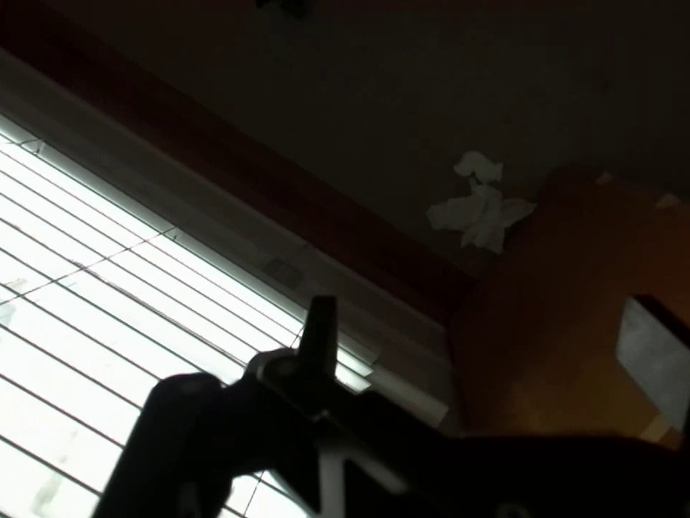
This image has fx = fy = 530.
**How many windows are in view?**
Just one

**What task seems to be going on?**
No clear task visible

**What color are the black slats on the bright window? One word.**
White

**How far would I have to move to get from the blinds at (20, 316) to point (32, 329) in a straight line in centimetres? Return JSON.**
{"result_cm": 1.7}

**Can you tell if point (279, 68) is more than 290 centimetres away from the camera? Return JSON.**
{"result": false}

**At what distance from the camera does the blinds at (20, 316) appear in centimetres? Return JSON.**
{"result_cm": 48.7}

**Estimate the distance between the camera and point (545, 220). I need it in centimetres. Return JSON.**
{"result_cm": 121.8}

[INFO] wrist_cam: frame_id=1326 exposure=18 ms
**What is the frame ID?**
Frame 1326

